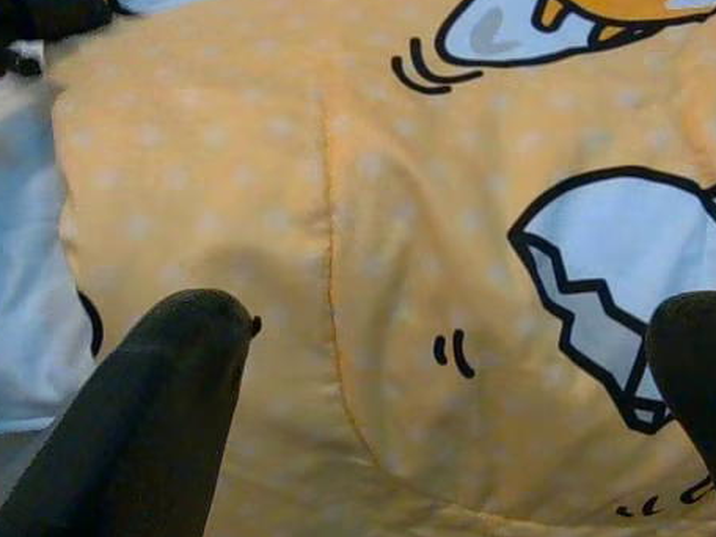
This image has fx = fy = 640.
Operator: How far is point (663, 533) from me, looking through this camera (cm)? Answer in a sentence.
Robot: The distance between the lens and point (663, 533) is 32.0 cm.
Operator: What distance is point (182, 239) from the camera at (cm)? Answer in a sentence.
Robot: Along the camera's viewing axis, point (182, 239) is 28.2 cm out.
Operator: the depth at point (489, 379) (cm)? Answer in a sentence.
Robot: The distance between the lens and point (489, 379) is 27.9 cm.
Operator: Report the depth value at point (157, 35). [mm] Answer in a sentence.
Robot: Point (157, 35) appears at a camera distance of 361 mm.
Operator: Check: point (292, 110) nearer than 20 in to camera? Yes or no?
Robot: yes
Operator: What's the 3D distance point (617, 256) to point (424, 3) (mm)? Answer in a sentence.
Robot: The Euclidean distance from point (617, 256) to point (424, 3) measures 171 mm.
